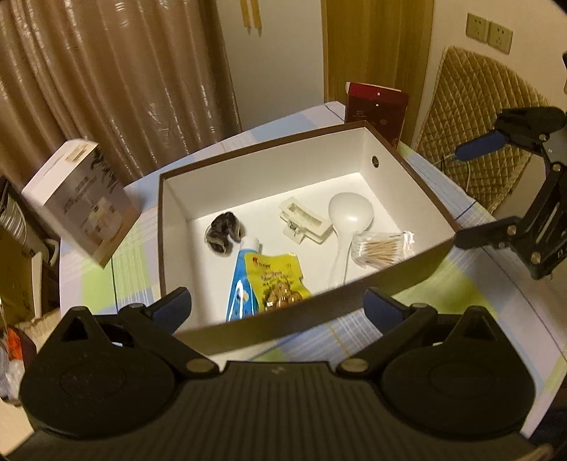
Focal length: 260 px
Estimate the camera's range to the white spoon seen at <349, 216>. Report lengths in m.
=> 0.400 meters or so.
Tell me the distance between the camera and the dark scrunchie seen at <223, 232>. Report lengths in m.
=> The depth is 0.398 meters.
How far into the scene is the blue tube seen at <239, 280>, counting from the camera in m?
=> I'd say 0.354 meters.
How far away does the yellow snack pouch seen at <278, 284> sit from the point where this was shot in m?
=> Roughly 0.347 meters.
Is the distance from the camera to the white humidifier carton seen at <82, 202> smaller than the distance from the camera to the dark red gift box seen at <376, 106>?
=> yes
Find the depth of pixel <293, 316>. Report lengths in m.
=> About 0.260 meters.
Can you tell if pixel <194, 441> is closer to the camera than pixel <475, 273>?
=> yes
